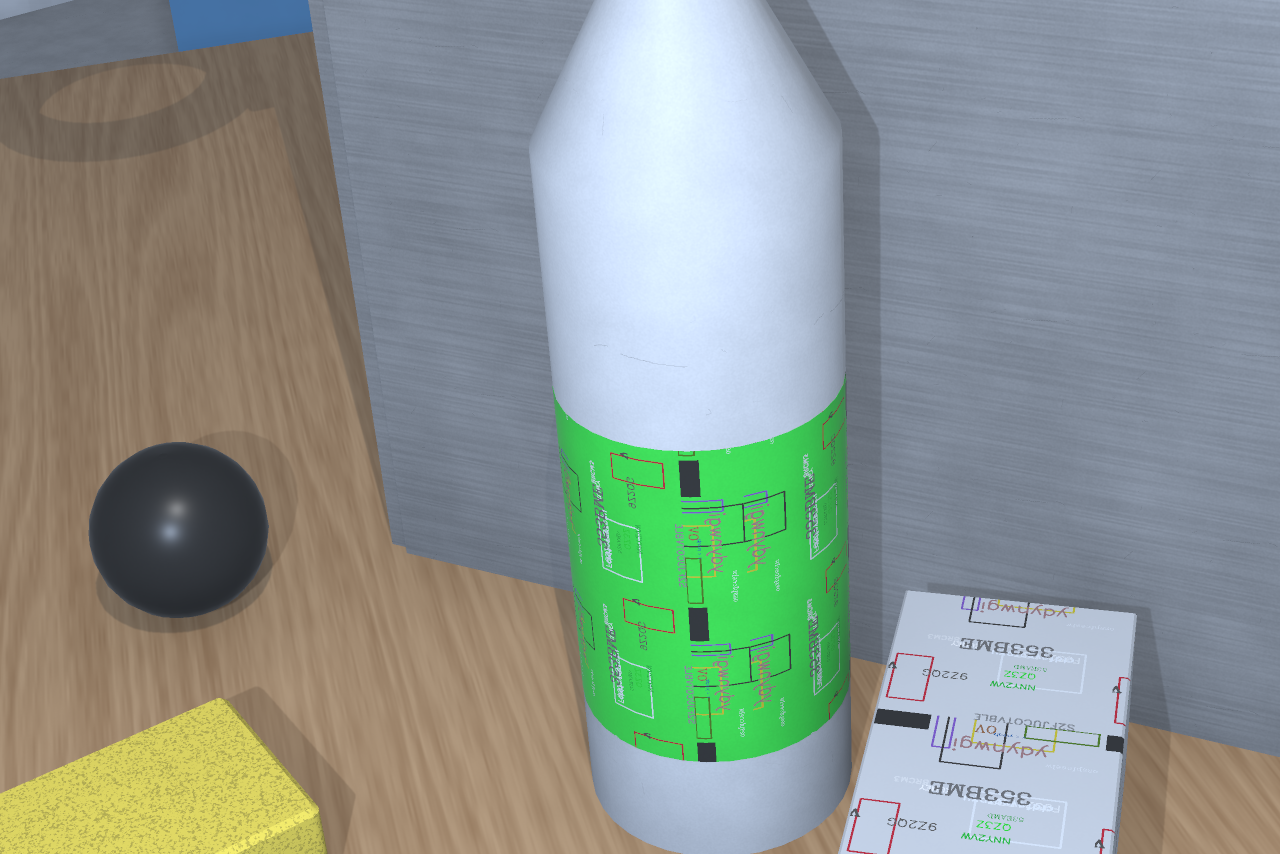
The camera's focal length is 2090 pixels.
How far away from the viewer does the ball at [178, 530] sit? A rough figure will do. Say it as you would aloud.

thirty inches

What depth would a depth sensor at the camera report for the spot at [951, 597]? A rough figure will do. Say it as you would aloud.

twenty-six inches

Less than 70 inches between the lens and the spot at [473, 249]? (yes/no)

yes

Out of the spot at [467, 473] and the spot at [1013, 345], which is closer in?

the spot at [1013, 345]

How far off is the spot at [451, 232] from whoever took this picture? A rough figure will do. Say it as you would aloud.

twenty-nine inches

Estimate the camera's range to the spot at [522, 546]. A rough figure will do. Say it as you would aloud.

thirty-one inches

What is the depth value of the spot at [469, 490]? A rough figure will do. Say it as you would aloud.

thirty-one inches

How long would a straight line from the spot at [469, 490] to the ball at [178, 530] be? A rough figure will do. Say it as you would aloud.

four inches

